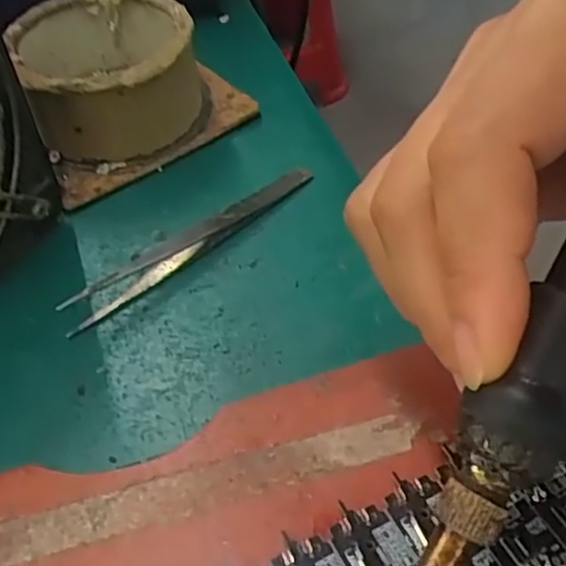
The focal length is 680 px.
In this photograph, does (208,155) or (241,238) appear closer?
(241,238)

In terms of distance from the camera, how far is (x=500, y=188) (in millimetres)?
121

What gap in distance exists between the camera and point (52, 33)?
0.340m

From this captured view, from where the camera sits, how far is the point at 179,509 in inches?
6.85

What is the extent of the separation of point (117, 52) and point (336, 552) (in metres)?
0.292

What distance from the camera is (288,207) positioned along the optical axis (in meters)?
0.303

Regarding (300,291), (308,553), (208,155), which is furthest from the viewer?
(208,155)

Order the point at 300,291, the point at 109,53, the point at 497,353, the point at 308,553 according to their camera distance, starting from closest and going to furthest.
the point at 497,353 → the point at 308,553 → the point at 300,291 → the point at 109,53

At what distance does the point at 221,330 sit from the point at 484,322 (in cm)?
14.7

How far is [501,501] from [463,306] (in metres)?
0.038

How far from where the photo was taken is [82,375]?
0.247 m

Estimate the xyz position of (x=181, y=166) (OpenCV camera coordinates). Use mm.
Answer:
(-48, -55, 325)

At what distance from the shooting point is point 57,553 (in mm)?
167

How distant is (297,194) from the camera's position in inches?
12.07

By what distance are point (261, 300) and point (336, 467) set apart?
0.327 feet

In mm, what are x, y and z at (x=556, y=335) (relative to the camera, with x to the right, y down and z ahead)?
(51, 10, 127)

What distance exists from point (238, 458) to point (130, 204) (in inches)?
6.37

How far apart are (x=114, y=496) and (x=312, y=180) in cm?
17.7

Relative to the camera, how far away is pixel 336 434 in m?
0.186

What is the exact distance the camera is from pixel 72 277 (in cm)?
28.0

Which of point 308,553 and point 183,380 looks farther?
point 183,380

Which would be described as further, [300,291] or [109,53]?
[109,53]

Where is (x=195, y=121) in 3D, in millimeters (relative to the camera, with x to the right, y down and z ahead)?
(-42, -78, 329)
